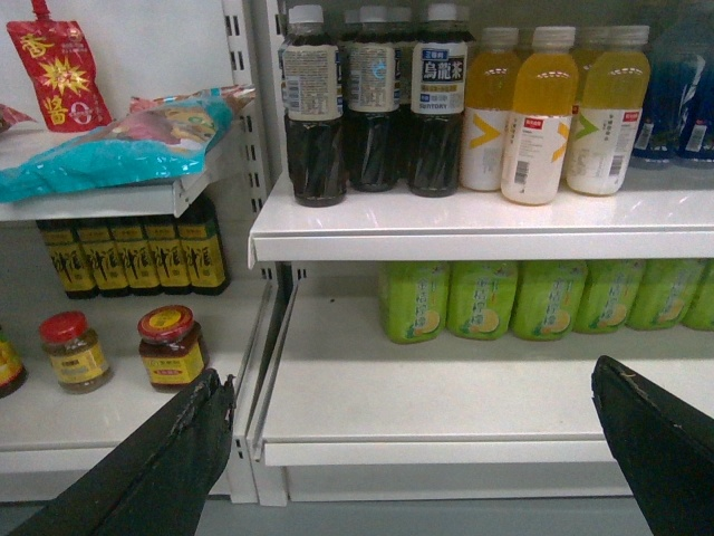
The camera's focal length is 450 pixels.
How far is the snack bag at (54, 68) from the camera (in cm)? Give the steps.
Physical size ≈ 9.3 cm
Edge pixels: (32, 78), (90, 53)
Size in the image = √((90 - 32)² + (78 - 53)²) = 63 px
Distance = focal length · physical size / size in the image = 450 · 9.3 / 63 = 66.4 cm
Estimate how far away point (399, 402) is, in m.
0.630
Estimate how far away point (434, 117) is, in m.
0.526
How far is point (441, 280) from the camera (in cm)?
68.6
